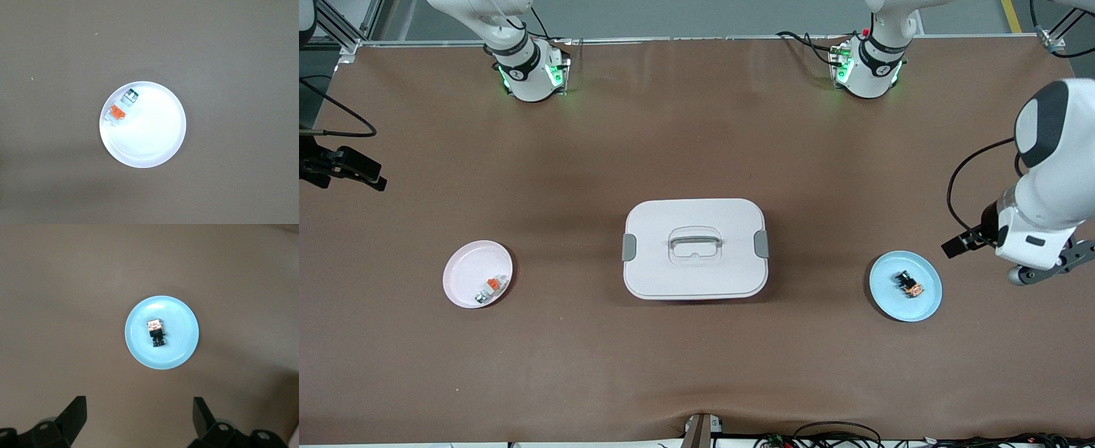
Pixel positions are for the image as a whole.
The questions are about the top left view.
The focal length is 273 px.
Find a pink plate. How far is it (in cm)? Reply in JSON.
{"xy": [158, 143], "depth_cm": 59.5}
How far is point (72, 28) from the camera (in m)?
0.568
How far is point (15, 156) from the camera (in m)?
0.597
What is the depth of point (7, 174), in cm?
60.1
